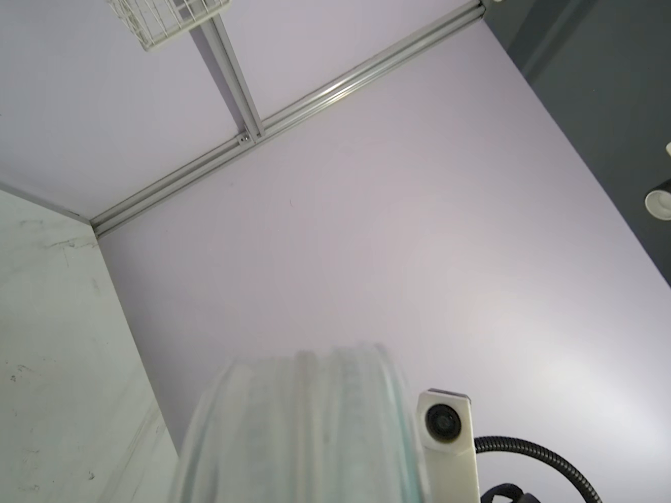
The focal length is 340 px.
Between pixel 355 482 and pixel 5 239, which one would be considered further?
pixel 5 239

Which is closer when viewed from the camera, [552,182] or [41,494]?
[41,494]

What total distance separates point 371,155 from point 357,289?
273mm

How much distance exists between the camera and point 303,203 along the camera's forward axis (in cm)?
73.4

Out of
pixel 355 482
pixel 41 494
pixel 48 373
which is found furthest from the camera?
pixel 48 373

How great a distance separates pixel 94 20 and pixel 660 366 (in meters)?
1.040

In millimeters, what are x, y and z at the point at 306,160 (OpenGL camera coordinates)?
(-67, 186, -750)

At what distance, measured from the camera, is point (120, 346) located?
0.575 m

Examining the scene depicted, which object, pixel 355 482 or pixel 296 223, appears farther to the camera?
pixel 296 223

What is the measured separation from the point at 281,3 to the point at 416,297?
1.742ft

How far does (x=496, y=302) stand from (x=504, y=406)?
18.3 cm

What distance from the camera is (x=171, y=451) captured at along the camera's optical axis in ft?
1.881

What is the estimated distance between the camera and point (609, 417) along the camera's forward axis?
0.658 meters

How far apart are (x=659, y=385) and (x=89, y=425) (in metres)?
0.952

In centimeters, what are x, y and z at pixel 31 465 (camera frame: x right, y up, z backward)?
(-32.5, -21.4, -34.0)

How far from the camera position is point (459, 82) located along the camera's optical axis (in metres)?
0.775

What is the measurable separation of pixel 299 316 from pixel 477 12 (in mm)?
724

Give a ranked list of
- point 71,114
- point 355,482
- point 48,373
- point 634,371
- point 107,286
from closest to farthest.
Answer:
point 355,482 < point 48,373 < point 71,114 < point 107,286 < point 634,371

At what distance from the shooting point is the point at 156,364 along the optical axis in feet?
2.222

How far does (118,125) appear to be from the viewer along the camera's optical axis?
546 millimetres

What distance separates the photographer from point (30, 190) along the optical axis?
55.3 centimetres

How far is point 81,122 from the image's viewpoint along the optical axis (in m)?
0.503

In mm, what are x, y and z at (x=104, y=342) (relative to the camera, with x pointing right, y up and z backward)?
(-383, -141, -541)
